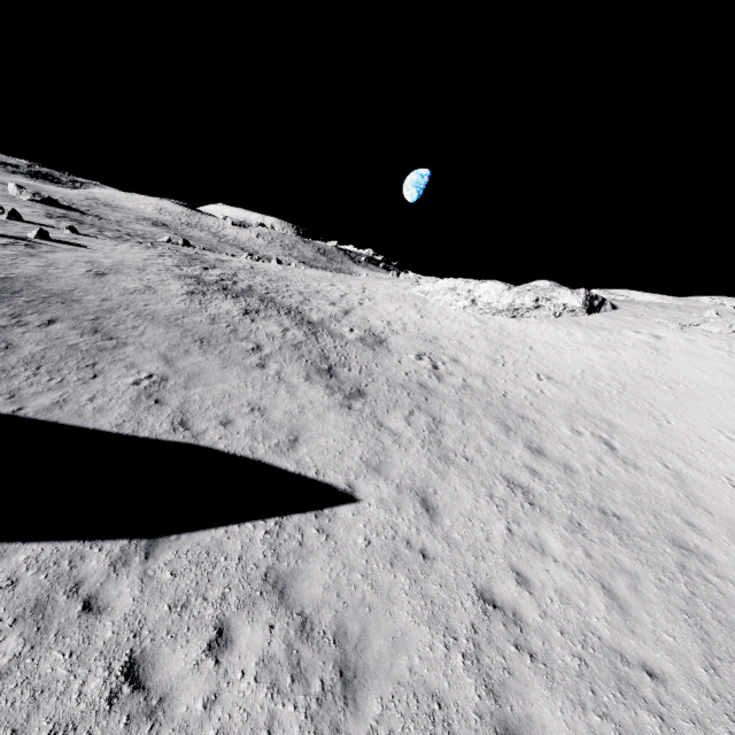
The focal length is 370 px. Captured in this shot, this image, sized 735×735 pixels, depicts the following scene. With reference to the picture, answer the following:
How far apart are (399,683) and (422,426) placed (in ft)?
25.2

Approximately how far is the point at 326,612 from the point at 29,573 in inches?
184

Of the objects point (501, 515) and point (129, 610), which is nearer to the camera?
point (129, 610)

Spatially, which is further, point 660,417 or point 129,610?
point 660,417

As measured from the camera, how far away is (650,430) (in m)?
14.2

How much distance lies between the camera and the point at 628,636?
6875mm

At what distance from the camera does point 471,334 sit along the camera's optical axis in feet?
77.3

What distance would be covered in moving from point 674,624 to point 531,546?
2.76 metres

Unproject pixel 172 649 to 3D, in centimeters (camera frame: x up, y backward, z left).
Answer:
(-401, -522, 277)

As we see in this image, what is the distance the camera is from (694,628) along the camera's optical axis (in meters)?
7.22

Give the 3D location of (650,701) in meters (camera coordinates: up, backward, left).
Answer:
(-5.38, -5.92, -4.56)

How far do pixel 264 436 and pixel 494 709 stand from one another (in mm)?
7426

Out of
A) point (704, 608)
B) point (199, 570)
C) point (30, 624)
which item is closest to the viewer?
point (30, 624)

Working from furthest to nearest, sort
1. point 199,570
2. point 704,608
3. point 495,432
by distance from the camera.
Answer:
point 495,432, point 704,608, point 199,570

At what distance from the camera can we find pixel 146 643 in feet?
17.1

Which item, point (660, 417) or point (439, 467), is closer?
point (439, 467)

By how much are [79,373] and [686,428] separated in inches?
832

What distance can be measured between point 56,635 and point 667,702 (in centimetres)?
935

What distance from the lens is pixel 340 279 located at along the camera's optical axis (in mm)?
41000

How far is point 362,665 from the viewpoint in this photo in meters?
5.56

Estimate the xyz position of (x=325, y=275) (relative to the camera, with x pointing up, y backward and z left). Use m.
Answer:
(11.08, -44.03, 5.02)

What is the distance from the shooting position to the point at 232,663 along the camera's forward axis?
5.22 metres

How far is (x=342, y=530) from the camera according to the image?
311 inches
